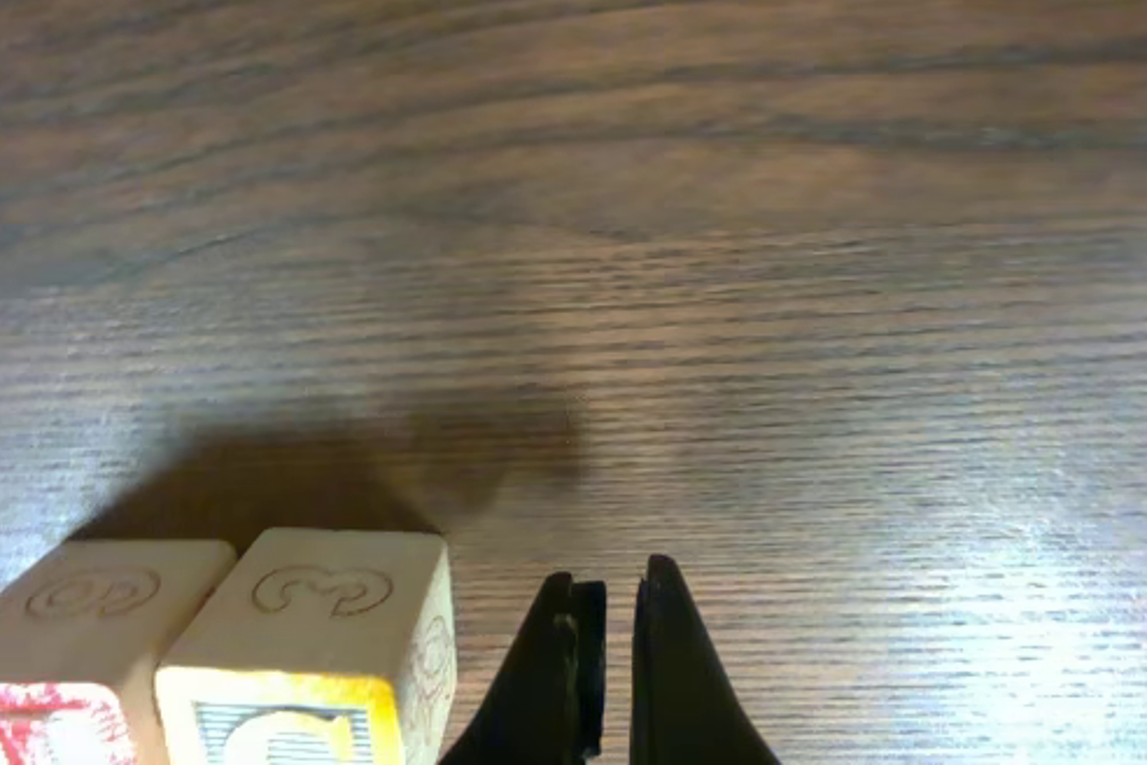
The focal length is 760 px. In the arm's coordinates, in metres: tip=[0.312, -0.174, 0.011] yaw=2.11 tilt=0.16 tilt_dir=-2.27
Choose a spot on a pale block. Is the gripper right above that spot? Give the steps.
Pale block: at (26, 693)
Spot straight below the gripper: (592, 529)
Error right in the image ≈ -0.067 m
Error up in the image ≈ -0.007 m
Image right, in the arm's axes = (cos(yaw), sin(yaw)) = (cos(2.11), sin(2.11)) = (-0.513, 0.858)
Image up, in the arm's axes = (-sin(yaw), cos(yaw)) = (-0.858, -0.513)
Move = error right × image right + error up × image up = -0.067 × (-0.513, 0.858) + (-0.007) × (-0.858, -0.513) = (0.040, -0.054) m
Goal = tip + move = (0.312, -0.174) + (0.040, -0.054) = (0.352, -0.228) m
Distance to move = √(0.040² + (-0.054)²) = 0.067 m
Lined up (within 0.02 m)? 0.067 ≥ 0.02, so no
